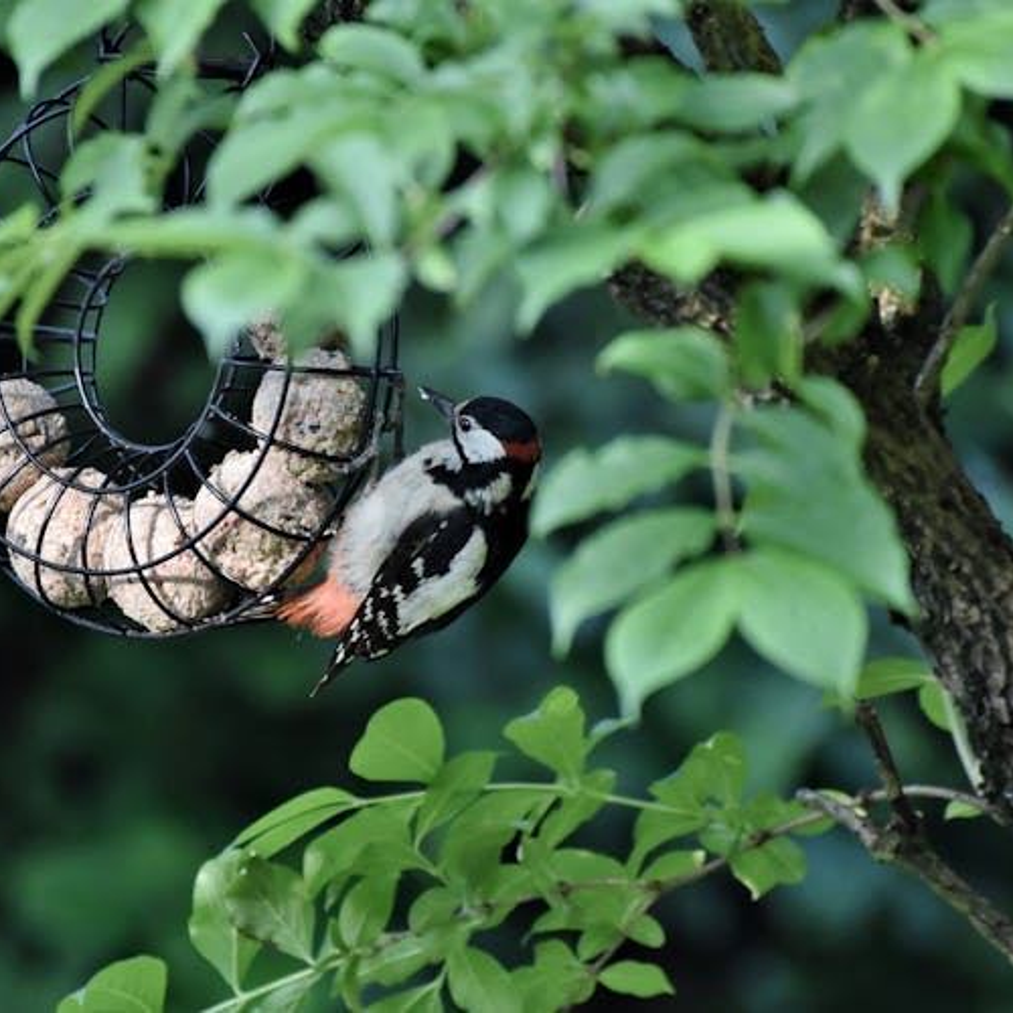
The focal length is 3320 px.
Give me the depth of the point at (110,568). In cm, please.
The depth is 177.4cm.
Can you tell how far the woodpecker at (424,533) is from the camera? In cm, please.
Approximately 187.3cm.
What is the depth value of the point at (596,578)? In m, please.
I'd say 1.154m.
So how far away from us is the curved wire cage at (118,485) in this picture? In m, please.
Its depth is about 1.906m.
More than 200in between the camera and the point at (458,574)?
nope
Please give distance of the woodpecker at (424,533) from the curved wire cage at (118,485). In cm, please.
18.1cm or so.
